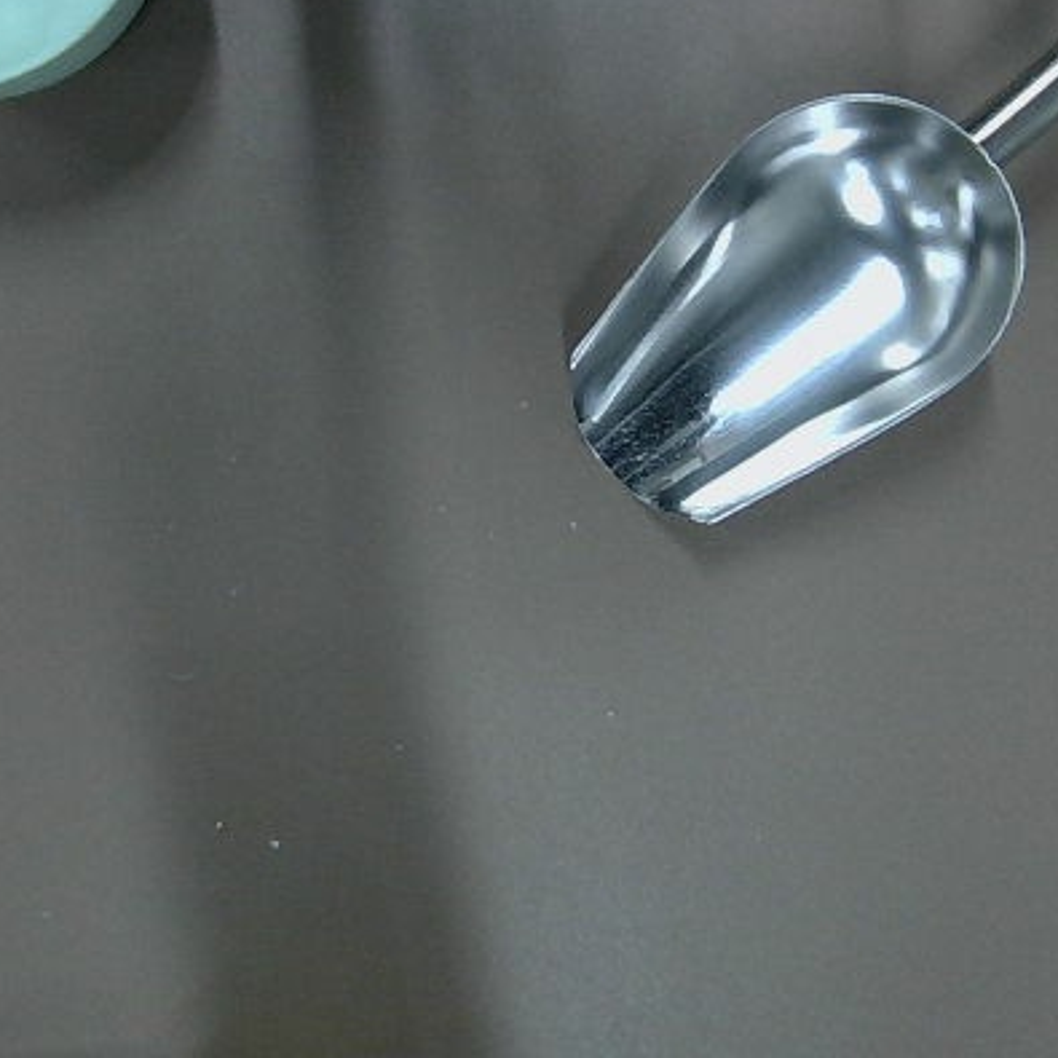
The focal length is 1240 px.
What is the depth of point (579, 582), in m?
0.407
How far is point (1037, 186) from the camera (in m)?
0.410
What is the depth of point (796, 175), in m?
0.387
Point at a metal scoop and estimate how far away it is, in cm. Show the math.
Position in the image: (810, 322)
Edges: (819, 100), (1016, 297)
Apparent span = sqrt((1016 - 819)**2 + (297 - 100)**2) = 279 px
True span ~ 8.3 cm
Depth = focal length * true span / apparent span = 1240 * 8.3 / 279 = 36.9 cm
